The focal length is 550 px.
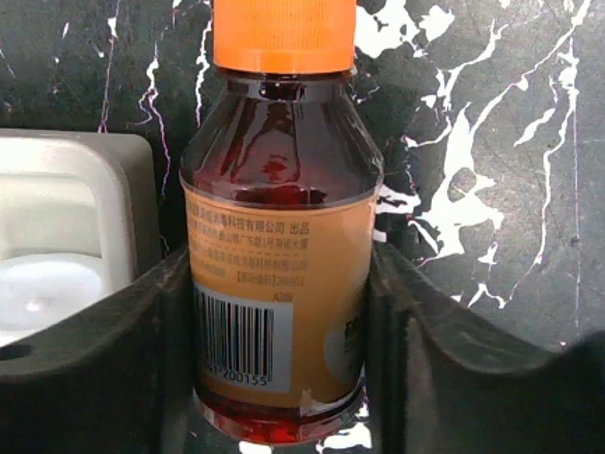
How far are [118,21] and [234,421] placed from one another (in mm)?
99

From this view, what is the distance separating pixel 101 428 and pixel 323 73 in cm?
7.0

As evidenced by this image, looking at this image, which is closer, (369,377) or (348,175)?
(348,175)

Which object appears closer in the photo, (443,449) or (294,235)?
(443,449)

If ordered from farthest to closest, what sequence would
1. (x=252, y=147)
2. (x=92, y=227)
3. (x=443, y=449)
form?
(x=92, y=227) → (x=252, y=147) → (x=443, y=449)

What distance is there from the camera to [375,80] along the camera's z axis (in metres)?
0.132

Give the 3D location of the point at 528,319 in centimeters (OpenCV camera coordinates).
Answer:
(6.4, 2.6, 15.6)

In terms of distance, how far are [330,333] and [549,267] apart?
6.9 centimetres

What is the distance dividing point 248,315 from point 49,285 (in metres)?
0.065

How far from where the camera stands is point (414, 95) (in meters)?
0.133

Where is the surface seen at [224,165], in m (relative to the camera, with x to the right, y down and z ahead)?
(-0.015, -0.012, 0.106)

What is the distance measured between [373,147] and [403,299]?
0.036m

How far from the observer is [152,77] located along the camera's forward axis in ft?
0.453

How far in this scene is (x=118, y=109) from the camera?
14.3 centimetres

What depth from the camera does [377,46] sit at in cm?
12.9

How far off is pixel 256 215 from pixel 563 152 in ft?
0.266

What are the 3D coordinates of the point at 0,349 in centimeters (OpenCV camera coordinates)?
(-4.2, 1.7, 7.9)

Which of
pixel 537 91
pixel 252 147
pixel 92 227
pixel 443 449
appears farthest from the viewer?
pixel 92 227

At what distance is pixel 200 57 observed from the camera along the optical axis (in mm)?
135

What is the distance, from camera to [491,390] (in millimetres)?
47

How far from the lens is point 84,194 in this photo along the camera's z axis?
0.153m

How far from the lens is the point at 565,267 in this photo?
14.8 centimetres

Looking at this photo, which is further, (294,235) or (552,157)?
(552,157)
